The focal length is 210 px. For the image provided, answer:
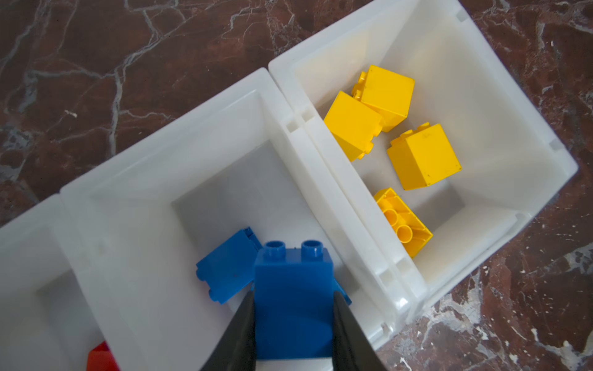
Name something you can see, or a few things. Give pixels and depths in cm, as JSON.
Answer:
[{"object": "blue brick", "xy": [293, 305], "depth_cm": 7.8}, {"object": "yellow bin", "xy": [481, 96], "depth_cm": 13.2}]

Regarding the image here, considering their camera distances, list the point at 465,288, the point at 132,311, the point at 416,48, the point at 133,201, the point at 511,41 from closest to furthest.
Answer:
the point at 132,311
the point at 133,201
the point at 416,48
the point at 465,288
the point at 511,41

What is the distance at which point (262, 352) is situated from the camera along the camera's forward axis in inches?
3.14

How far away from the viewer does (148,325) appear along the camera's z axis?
3.86 inches

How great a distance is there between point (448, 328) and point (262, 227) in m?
0.18

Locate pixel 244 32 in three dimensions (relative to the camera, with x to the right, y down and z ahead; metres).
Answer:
(-0.050, -0.138, 0.203)

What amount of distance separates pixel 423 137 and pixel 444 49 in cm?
5.5

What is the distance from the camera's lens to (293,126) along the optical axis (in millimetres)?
112

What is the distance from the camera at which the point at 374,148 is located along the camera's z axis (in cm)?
19.2

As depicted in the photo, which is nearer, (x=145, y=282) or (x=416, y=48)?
(x=145, y=282)

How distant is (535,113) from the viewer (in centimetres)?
12.0

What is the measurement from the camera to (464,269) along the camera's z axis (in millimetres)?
150

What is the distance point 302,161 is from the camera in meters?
0.11

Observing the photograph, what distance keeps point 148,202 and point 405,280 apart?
167 mm

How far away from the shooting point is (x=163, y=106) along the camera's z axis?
0.19 m

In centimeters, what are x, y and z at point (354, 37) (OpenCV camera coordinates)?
(3.5, -8.2, 12.6)

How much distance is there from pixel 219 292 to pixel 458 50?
0.21 meters

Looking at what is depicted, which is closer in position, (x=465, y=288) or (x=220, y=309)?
(x=220, y=309)
